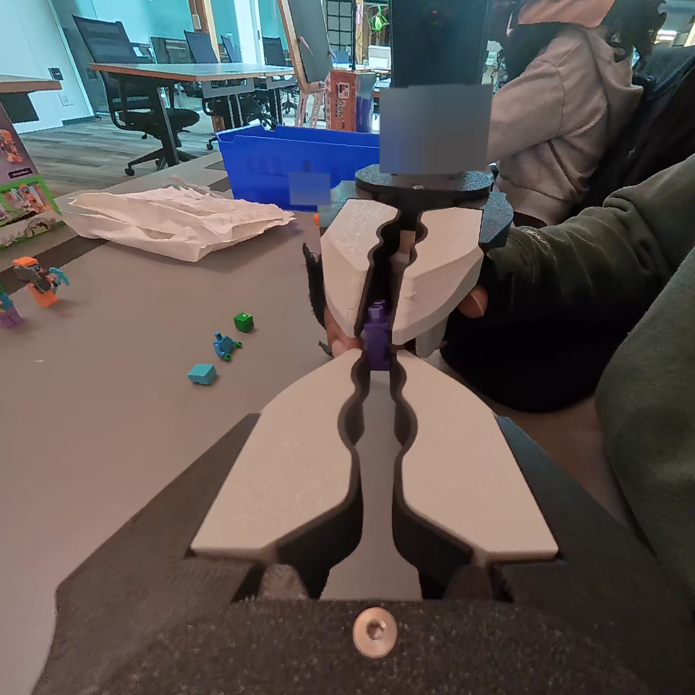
Need depth of the teal block located at <202, 373> from the camera.
approx. 29.0 cm
the grey table located at <111, 416> or the blue torso located at <224, 346> nearer to camera
the grey table
What's the camera depth reading for the green cube located at <243, 321>?
approx. 34.4 cm
What's the spatial distance between the teal block located at <202, 373> and the green cube located at <243, 321>?
approx. 7.1 cm
